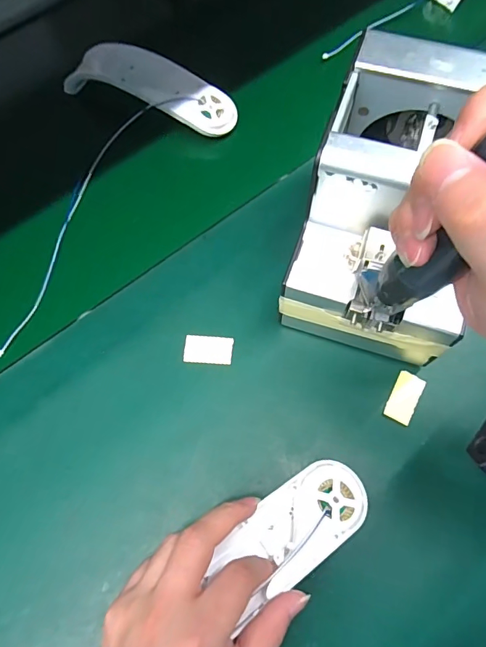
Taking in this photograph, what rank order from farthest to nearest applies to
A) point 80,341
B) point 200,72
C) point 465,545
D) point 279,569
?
1. point 200,72
2. point 80,341
3. point 465,545
4. point 279,569

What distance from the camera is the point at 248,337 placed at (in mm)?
373

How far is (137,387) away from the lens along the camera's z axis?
0.36 metres

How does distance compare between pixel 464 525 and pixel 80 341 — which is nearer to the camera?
pixel 464 525

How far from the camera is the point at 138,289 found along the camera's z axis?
1.290 ft

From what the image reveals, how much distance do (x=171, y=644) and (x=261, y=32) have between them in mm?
1391

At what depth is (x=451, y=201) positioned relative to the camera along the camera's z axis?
15.0 centimetres

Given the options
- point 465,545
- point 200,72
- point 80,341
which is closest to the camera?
point 465,545

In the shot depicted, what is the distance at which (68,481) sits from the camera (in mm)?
344

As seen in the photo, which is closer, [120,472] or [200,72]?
[120,472]

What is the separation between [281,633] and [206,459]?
5.09 inches

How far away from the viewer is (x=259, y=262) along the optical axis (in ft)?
1.28

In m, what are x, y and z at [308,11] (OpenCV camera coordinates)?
(0.176, -0.845, 1.171)

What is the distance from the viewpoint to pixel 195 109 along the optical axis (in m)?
0.44

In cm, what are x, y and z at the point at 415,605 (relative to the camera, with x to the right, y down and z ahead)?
(12.2, 19.9, 30.5)

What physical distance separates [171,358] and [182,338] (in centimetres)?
2.0

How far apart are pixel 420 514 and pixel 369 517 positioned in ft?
0.12

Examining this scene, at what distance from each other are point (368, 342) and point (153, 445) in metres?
0.20

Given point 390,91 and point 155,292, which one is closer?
point 390,91

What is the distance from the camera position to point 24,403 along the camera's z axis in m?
0.36

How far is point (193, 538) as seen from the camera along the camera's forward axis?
253 millimetres

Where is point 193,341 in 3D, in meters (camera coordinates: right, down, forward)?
(-0.042, 0.015, 0.374)

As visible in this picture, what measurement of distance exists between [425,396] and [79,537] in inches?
11.63
